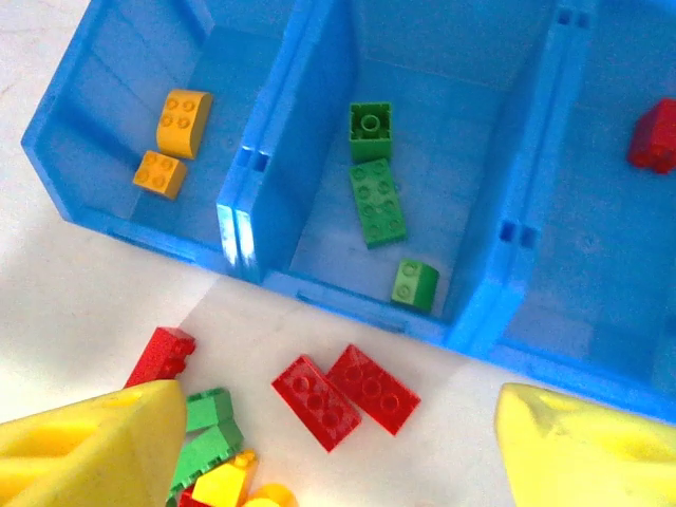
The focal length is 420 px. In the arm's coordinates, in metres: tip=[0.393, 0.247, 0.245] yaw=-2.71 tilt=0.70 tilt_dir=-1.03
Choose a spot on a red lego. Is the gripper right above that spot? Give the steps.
Red lego: at (655, 136)
Spot straight below the gripper: (365, 366)
Gap right in the image ≈ 0.214 m
Gap up in the image ≈ 0.165 m
Image right, in the arm's axes = (cos(yaw), sin(yaw)) = (cos(-2.71), sin(-2.71)) = (-0.908, -0.418)
Image up, in the arm's axes = (-sin(yaw), cos(yaw)) = (0.418, -0.908)
Move = gap right * image right + gap up * image up = 0.214 * (-0.908, -0.418) + 0.165 * (0.418, -0.908) = (-0.125, -0.239) m
Target = tip + move = (0.393, 0.247) + (-0.125, -0.239) = (0.268, 0.008) m
Distance to move = sqrt((-0.125)^2 + (-0.239)^2) = 0.270 m
Lined up (within 0.02 m)? 0.270 >= 0.02, so no
